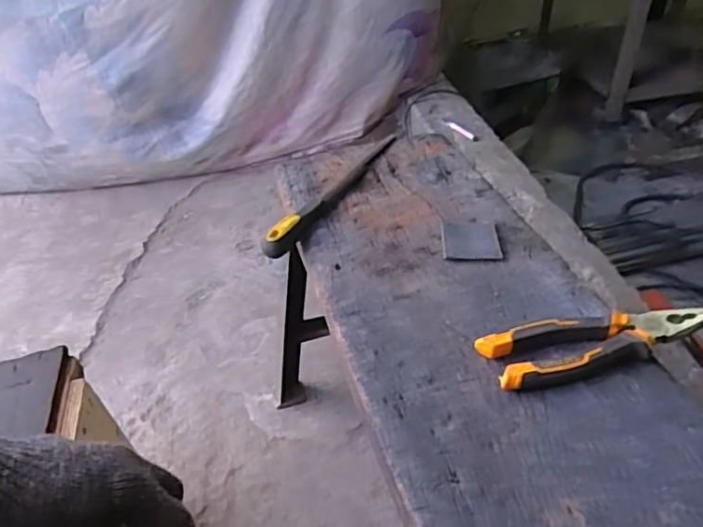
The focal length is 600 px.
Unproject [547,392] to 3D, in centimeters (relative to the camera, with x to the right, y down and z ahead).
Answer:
(15.9, 10.6, 50.3)

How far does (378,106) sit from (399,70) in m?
0.104

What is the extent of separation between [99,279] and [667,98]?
203.5 cm

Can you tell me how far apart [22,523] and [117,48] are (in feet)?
4.034

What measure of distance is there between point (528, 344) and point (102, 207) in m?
1.307

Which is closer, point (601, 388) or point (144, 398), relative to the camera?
point (601, 388)

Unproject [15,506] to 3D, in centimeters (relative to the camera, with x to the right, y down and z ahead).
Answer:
(-18.7, 13.6, 32.3)

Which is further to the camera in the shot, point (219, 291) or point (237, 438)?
point (219, 291)

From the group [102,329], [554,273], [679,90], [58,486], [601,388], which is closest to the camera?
[58,486]

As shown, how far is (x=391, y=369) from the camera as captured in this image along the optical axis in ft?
1.732

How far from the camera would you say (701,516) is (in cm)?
41.4

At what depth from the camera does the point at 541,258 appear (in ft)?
2.072

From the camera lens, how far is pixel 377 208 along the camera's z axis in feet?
2.381

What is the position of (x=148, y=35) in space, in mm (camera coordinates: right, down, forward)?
(-473, -530, 1372)

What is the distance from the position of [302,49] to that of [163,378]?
87.7cm

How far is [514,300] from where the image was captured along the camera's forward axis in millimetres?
587

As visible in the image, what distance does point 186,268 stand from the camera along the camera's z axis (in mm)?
1338

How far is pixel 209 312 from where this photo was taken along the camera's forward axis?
120.6cm

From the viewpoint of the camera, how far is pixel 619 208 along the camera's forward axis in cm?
181.0

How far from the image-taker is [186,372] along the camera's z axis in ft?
3.542

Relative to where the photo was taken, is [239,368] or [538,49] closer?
[239,368]

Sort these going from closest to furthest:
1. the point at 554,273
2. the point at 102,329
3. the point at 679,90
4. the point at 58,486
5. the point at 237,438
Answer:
the point at 58,486
the point at 554,273
the point at 237,438
the point at 102,329
the point at 679,90

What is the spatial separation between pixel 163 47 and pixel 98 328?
26.77 inches
